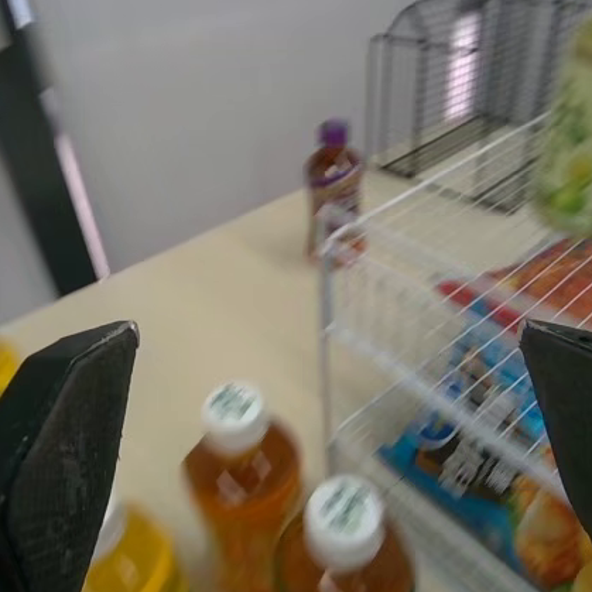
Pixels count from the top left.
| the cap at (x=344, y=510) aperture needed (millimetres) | 30 |
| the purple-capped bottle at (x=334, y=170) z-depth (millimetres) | 551 |
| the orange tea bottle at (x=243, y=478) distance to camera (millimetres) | 273 |
